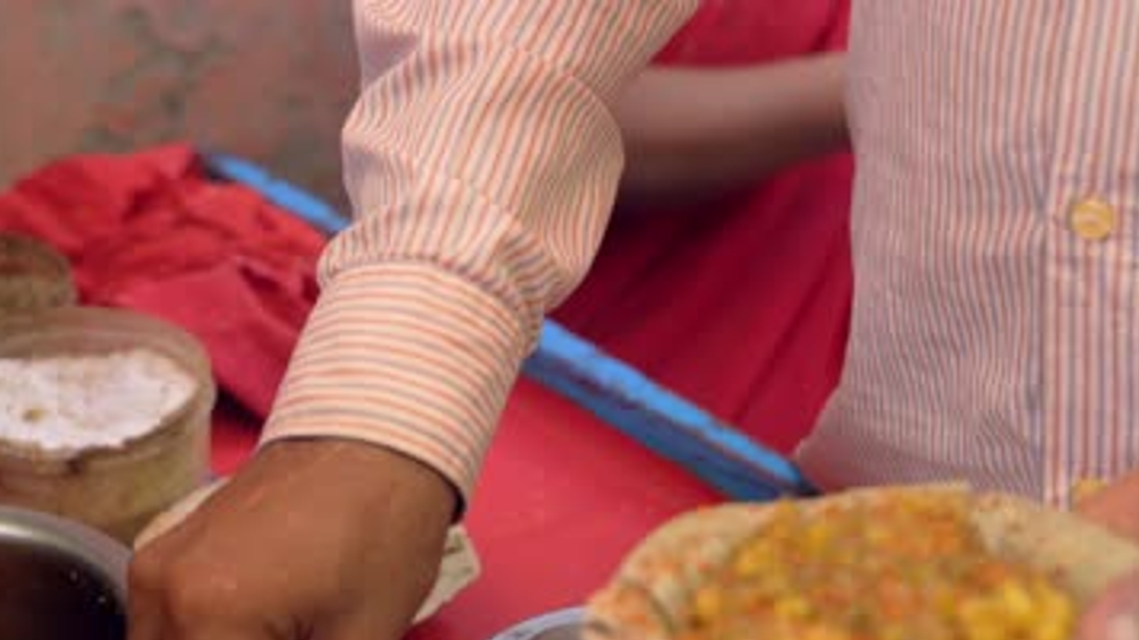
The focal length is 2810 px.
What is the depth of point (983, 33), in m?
0.996
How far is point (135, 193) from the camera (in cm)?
144.8
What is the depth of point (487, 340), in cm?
93.7
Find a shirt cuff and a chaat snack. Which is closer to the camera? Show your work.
Shirt cuff: at (404, 369), depth: about 91.3 cm
Chaat snack: at (862, 622), depth: about 77.5 cm
Depths: 77.5 < 91.3
Closer: chaat snack
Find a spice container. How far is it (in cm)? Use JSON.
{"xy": [78, 414], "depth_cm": 112.8}
